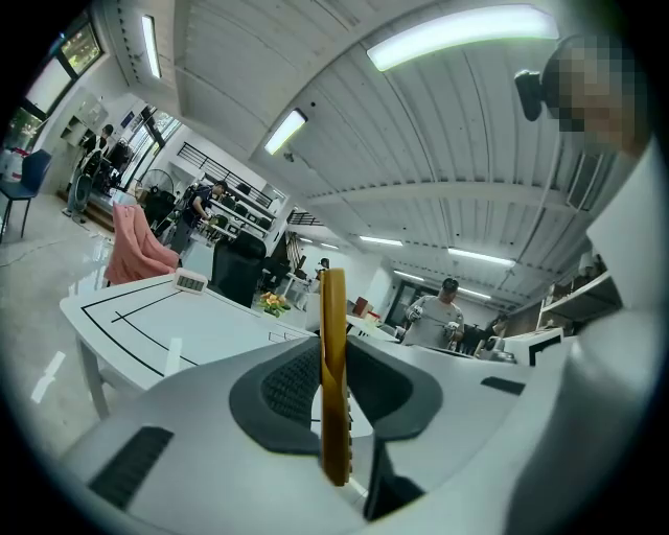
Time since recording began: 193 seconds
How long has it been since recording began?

193 seconds

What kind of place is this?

An indoor workshop or office

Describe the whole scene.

A gripper with dark pads holds a thin yellow-orange object upright in a bright indoor workspace. Behind it are a white table, a dark chair, a pink cloth draped over a seat, and several people. Long lights hang from a pale ribbed ceiling.

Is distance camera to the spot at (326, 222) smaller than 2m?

No.

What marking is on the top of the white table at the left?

It has dark straight lines marked on it.

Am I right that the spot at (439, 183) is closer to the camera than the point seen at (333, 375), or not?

No.

